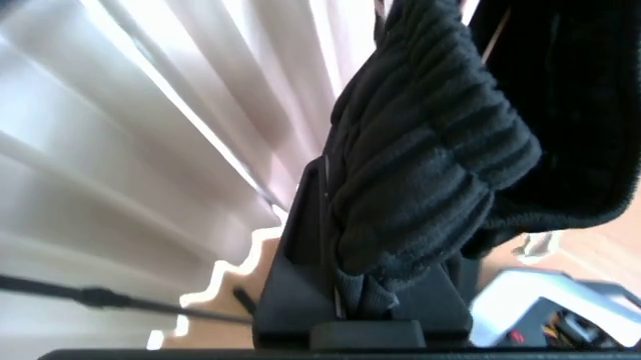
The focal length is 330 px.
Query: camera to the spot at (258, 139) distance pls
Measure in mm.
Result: 1010 mm
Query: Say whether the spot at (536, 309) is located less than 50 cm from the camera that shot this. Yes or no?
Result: no
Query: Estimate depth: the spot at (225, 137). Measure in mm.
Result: 908 mm
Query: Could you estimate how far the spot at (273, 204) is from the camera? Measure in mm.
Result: 1285 mm
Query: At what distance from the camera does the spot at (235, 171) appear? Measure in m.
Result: 1.018 m
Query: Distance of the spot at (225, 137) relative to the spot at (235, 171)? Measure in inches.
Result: 5.6 in
